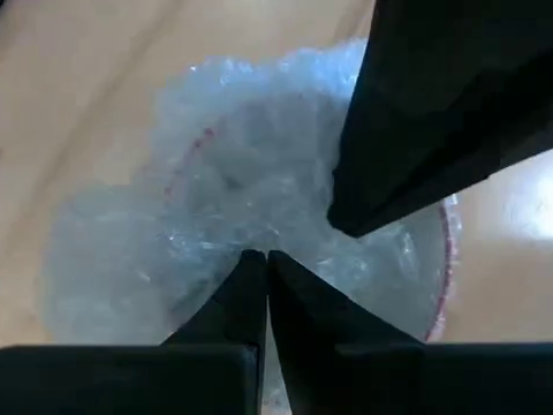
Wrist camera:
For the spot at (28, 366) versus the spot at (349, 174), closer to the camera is the spot at (28, 366).
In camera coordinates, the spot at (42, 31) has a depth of 16.5 cm.
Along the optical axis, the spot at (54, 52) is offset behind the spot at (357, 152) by 7.6 cm.
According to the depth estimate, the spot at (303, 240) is 10.8 cm from the camera.
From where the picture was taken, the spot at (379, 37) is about 8.0 cm away.
